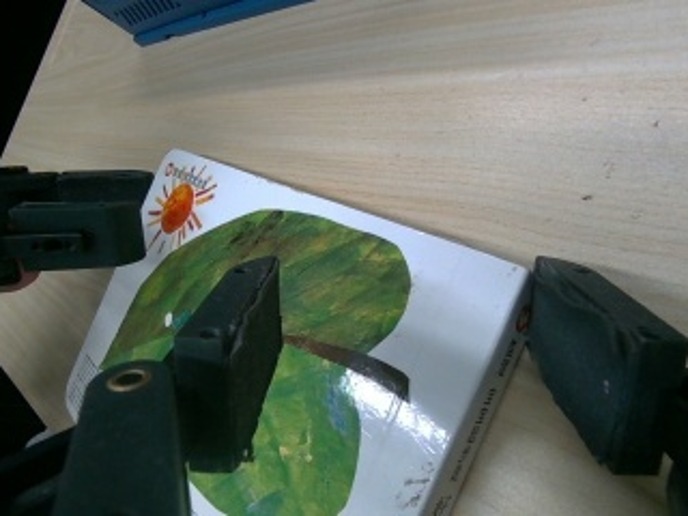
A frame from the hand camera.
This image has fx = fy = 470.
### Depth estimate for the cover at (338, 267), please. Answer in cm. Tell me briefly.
Maybe 13 centimetres.

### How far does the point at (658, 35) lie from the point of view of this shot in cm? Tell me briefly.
Looks like 11 centimetres.

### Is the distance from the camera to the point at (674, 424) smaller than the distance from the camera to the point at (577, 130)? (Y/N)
Y

